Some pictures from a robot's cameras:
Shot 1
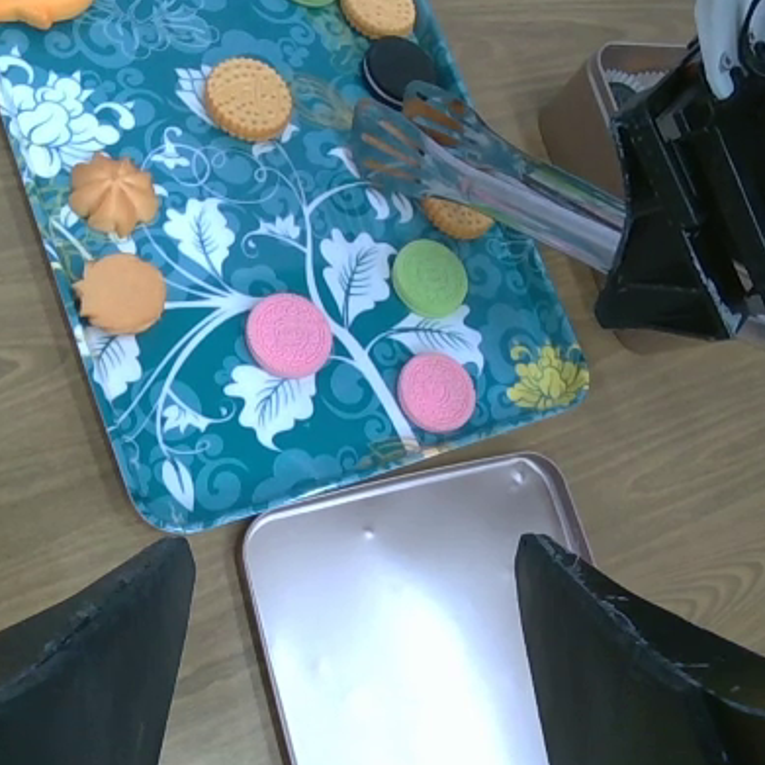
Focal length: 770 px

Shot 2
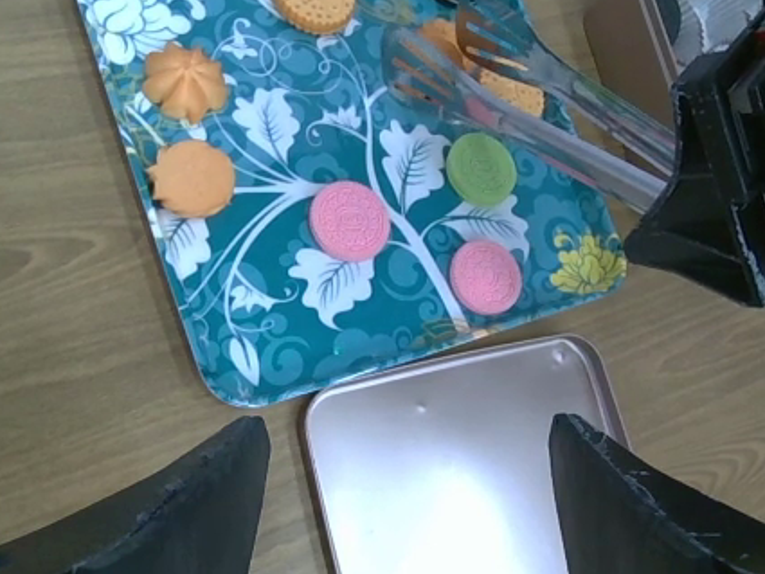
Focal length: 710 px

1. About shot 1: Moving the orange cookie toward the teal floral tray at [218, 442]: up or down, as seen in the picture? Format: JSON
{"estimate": "down"}
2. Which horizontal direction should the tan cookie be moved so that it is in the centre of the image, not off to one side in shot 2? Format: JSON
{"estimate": "right"}
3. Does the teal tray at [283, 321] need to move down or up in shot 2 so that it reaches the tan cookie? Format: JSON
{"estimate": "up"}
